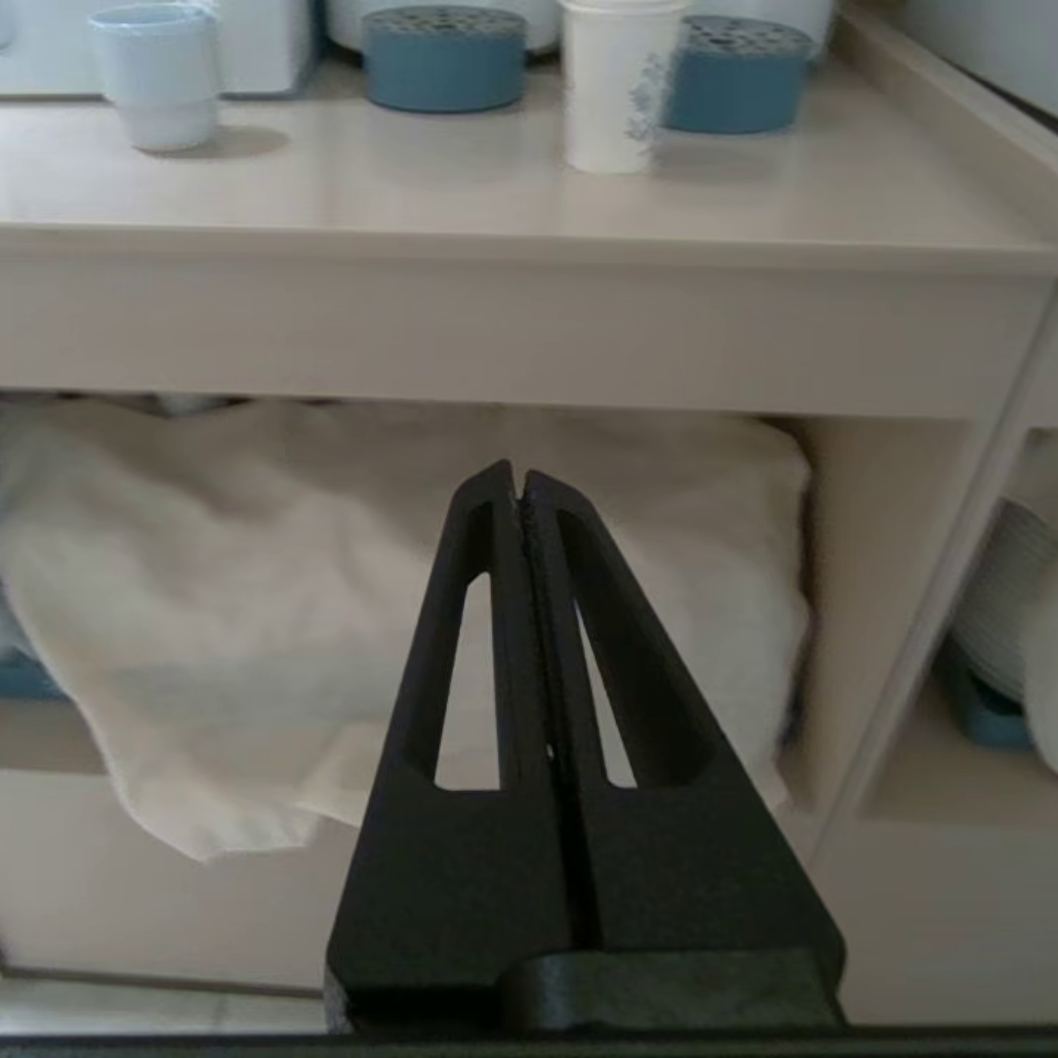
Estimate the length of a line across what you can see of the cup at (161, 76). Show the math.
Real size ~ 6.7 cm
Edges: (104, 83), (216, 70)
Size in the image = sqrt((216 - 104)**2 + (83 - 70)**2) = 113 px
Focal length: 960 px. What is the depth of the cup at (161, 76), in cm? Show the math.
Depth = focal length * real size / size in the image = 960 * 6.7 / 113 = 56.9 cm
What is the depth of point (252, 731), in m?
0.843
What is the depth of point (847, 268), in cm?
49.4
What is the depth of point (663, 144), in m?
0.618
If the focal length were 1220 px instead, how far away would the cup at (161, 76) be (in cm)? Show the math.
Depth = focal length * real size / size in the image = 1220 * 6.7 / 113 = 72.3 cm
